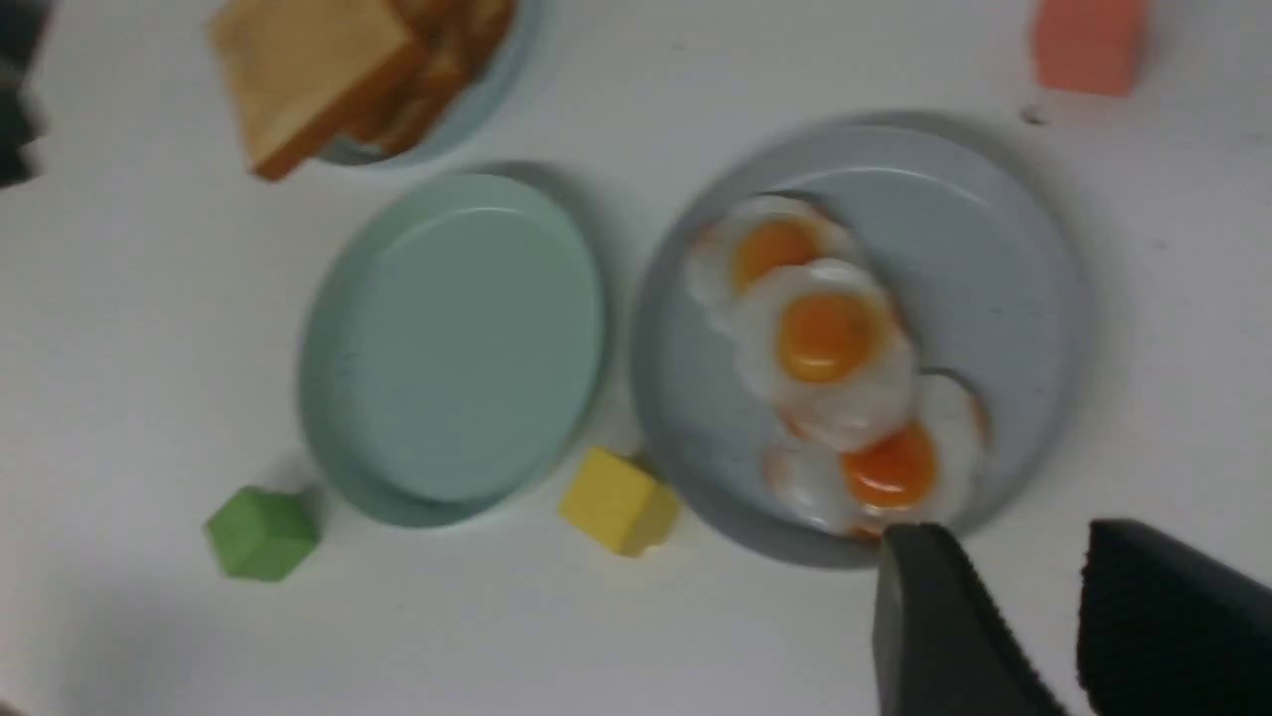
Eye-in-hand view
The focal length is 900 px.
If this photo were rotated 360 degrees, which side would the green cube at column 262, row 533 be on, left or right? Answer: left
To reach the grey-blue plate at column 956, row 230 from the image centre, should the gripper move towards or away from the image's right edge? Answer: towards
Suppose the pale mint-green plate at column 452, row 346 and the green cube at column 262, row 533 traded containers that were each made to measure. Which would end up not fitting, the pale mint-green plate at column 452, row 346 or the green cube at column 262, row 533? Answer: the pale mint-green plate
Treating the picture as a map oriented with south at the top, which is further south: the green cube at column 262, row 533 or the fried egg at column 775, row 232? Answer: the fried egg
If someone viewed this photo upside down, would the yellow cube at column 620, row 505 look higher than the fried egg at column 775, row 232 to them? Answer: yes
